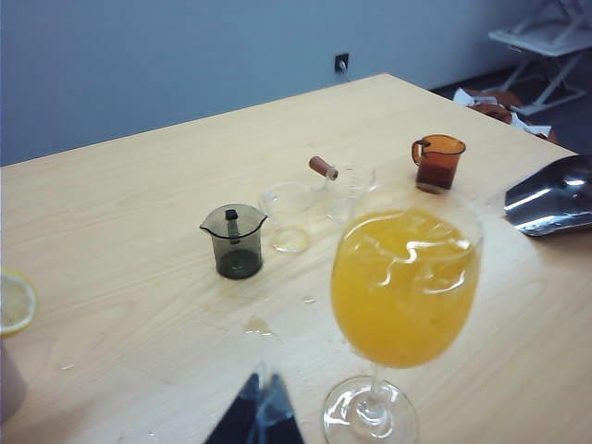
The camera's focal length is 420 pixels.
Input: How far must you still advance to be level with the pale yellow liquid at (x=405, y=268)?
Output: Around 105 millimetres forward.
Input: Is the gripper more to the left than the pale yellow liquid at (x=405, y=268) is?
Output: Yes
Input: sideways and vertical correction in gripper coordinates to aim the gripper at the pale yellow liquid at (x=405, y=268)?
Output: The gripper should go 58 millimetres right and 40 millimetres down.
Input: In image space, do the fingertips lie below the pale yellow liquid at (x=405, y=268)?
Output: Yes.
